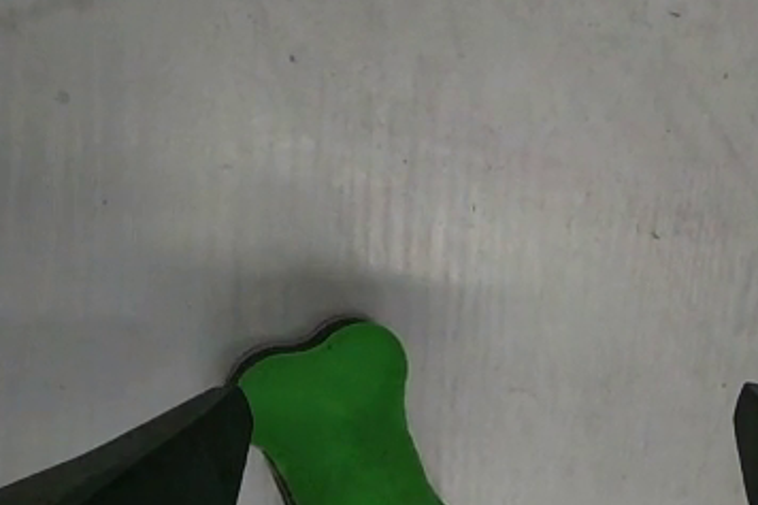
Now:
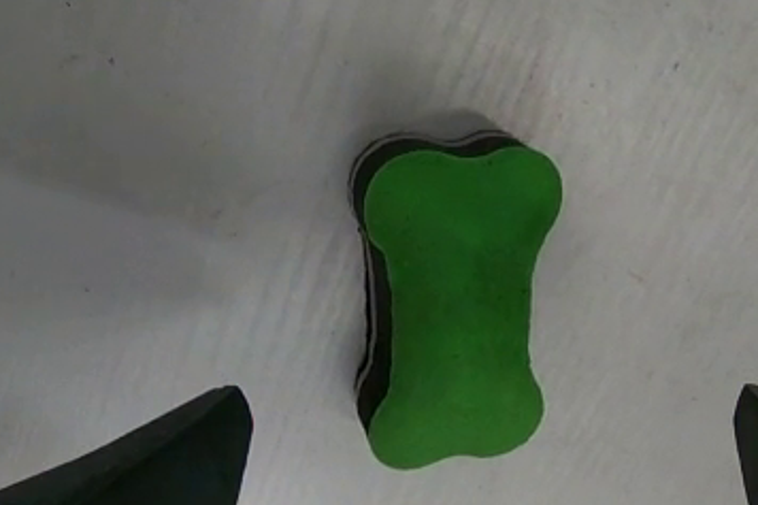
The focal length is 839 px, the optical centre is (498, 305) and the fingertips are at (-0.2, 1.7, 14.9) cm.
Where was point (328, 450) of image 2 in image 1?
out of view
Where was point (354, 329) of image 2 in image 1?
out of view
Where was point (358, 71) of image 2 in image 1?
[202, 311]
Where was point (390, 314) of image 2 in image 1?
[293, 501]
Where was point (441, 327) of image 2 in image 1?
[343, 496]
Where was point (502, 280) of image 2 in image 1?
[380, 438]
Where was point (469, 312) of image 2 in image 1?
[362, 474]
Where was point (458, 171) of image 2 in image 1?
[304, 363]
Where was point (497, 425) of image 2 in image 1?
out of view
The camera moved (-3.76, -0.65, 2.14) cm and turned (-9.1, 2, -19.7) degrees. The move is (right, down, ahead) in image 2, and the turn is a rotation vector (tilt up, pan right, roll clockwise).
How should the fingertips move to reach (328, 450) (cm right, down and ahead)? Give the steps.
Same point in image 1: out of view, so can't triangulate
Depth by eye ≈ 19.6 cm
Right of the camera = (x - centre x) × depth / focal length = (328 - 498) × 19.6 / 839 = -4.0 cm
Down from the camera = (y - centre y) × depth / focal length = (450 - 305) × 19.6 / 839 = 3.4 cm
Offset = (right, down, depth) - fingertips = (-4.0, 3.4, 19.6) - (-0.2, 1.7, 14.9) = (-3.8, 1.7, 4.7) cm
Between the fingers? no
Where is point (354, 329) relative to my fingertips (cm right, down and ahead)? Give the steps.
Same point in image 1: out of view, so can't triangulate
Depth by eye ≈ 18.4 cm
Right of the camera = (x - centre x) × depth / focal length = (354 - 498) × 18.4 / 839 = -3.2 cm
Down from the camera = (y - centre y) × depth / focal length = (329 - 305) × 18.4 / 839 = 0.5 cm
Offset = (right, down, depth) - fingertips = (-3.2, 0.5, 18.4) - (-0.2, 1.7, 14.9) = (-3.0, -1.2, 3.5) cm
Between the fingers? no
